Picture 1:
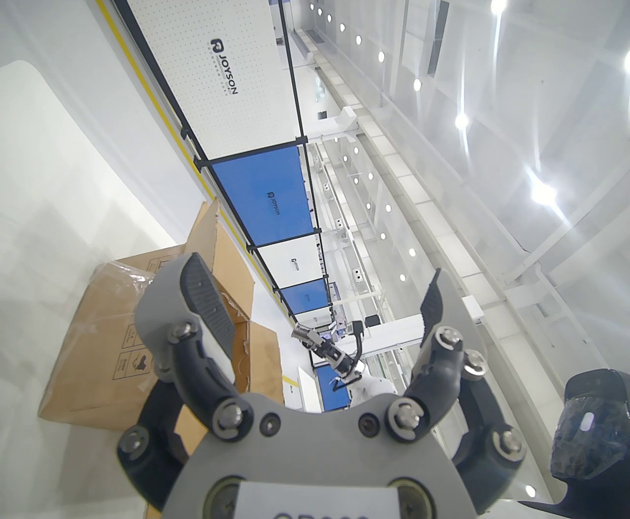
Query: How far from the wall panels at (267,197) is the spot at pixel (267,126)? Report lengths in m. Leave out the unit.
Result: 0.84
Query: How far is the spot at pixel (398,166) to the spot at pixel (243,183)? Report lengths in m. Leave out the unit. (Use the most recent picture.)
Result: 5.06
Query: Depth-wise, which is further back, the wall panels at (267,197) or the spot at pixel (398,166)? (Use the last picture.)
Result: spot at pixel (398,166)
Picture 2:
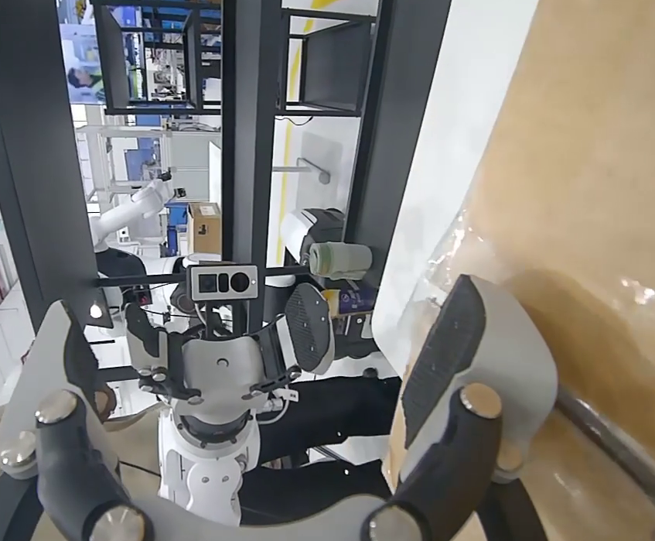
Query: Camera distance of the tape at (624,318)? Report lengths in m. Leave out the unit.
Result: 0.08
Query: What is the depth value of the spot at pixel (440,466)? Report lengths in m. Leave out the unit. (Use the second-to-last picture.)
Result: 0.05
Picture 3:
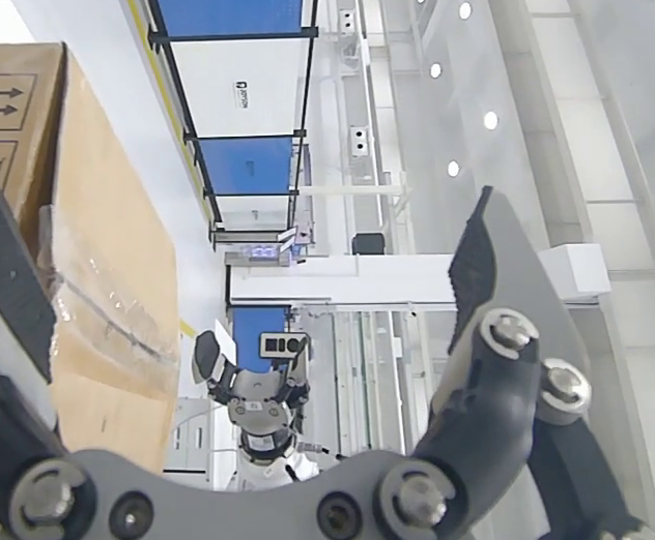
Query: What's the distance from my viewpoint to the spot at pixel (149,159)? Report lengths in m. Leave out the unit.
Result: 3.18
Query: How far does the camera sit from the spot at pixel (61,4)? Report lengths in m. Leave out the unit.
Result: 1.69
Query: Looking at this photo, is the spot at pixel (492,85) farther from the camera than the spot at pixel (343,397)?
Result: no
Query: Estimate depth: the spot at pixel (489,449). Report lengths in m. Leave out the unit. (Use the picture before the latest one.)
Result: 0.07
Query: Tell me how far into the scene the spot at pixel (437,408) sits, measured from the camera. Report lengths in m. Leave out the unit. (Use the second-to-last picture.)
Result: 0.08
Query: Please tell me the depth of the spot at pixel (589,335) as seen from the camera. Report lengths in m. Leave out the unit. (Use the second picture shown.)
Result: 0.09
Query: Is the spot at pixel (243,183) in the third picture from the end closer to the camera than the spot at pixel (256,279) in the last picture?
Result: yes
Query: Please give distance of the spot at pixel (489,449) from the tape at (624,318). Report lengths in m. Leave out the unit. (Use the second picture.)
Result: 0.04
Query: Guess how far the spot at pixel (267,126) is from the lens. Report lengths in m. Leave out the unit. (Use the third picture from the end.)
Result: 2.24
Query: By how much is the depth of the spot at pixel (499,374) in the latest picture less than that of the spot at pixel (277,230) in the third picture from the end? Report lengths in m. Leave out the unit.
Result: 3.30
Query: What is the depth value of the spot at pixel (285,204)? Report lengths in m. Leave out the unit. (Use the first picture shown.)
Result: 3.05
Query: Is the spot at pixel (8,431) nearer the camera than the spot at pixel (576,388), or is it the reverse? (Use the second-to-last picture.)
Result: spot at pixel (8,431)
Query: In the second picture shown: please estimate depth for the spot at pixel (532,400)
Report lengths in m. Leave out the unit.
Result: 0.08
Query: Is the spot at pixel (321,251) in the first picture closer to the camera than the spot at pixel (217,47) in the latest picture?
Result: no
